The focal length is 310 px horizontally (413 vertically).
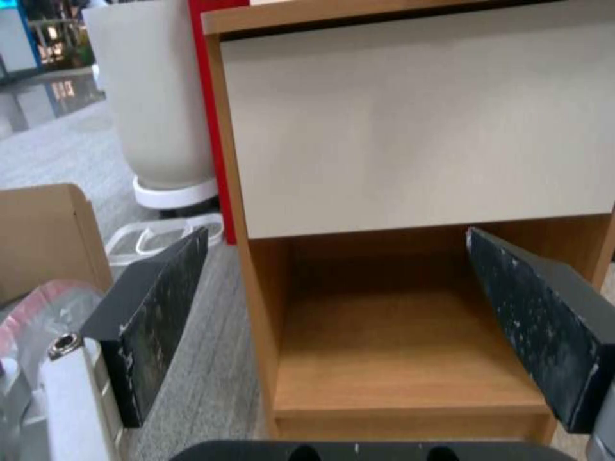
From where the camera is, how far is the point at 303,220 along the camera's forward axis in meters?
0.32

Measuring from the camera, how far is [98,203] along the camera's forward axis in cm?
122.9

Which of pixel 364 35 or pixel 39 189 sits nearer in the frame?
pixel 364 35

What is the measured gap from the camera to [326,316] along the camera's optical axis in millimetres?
557

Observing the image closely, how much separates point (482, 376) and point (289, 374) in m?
0.28

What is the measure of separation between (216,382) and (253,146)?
1.303 feet

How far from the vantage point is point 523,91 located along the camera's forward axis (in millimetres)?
267

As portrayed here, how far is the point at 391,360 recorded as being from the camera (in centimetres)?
47.9

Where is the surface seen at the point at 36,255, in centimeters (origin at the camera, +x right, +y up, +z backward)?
(-64.3, -4.4, -73.5)

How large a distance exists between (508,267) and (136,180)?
1.16 meters

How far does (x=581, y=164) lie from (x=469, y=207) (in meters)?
0.10

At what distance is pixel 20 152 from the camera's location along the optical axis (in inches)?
77.52

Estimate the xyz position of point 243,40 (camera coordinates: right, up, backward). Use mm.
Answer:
(-53, 117, -258)

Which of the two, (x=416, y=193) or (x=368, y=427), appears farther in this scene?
(x=368, y=427)

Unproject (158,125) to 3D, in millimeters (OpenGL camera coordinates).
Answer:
(-423, 222, -885)

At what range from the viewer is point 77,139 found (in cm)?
203.1

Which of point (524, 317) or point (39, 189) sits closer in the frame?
point (524, 317)

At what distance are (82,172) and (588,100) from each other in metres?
1.87

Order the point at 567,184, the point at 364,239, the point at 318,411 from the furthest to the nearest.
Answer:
the point at 364,239
the point at 318,411
the point at 567,184

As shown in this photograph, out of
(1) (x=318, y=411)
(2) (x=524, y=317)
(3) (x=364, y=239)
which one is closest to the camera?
(2) (x=524, y=317)

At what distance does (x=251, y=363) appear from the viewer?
1.936 feet

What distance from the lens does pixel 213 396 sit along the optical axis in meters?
0.55

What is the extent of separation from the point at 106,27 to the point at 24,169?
1.37 meters
